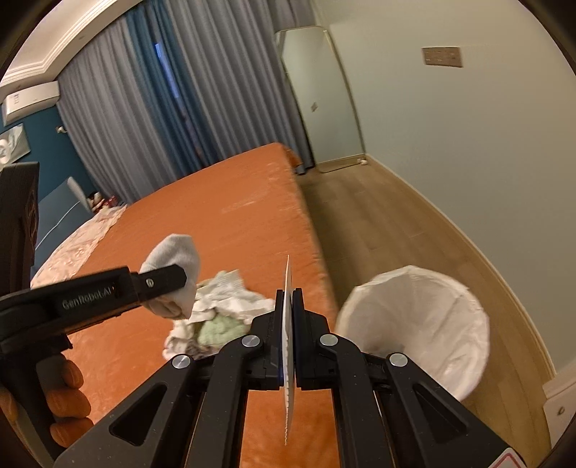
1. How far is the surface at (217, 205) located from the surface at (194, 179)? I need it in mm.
Roughly 621 millimeters.
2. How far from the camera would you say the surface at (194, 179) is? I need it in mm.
Roughly 1333 millimeters.
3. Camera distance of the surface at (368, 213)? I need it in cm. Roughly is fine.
Roughly 134 centimeters.
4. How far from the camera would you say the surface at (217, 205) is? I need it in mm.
Roughly 873 millimeters.
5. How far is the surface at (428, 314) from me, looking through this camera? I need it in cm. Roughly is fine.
Roughly 37 centimeters.
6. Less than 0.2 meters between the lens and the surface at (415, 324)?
No.
